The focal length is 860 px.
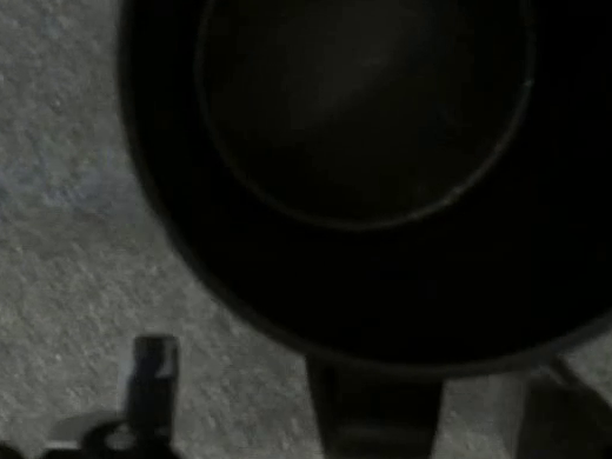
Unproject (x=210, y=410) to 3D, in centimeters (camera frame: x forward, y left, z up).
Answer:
(23.7, 2.7, -5.1)

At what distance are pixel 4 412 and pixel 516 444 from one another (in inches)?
5.55

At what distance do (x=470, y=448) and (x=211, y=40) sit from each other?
0.132 metres

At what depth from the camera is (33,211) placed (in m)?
0.222

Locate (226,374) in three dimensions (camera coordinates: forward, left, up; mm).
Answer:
(236, 22, -40)

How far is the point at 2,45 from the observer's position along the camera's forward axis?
8.40 inches

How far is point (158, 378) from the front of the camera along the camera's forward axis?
140mm

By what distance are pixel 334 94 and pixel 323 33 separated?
1.5 centimetres

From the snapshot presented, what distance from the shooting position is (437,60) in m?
0.219

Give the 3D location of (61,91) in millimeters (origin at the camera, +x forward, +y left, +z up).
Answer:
(217, 62, 35)

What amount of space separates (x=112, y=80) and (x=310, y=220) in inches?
2.43

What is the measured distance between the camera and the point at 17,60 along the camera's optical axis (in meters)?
0.214

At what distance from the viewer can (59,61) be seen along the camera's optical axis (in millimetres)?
216

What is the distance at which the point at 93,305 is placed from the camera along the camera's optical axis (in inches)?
9.01

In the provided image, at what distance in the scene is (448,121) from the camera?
0.728 feet

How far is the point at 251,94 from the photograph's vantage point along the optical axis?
0.218 m
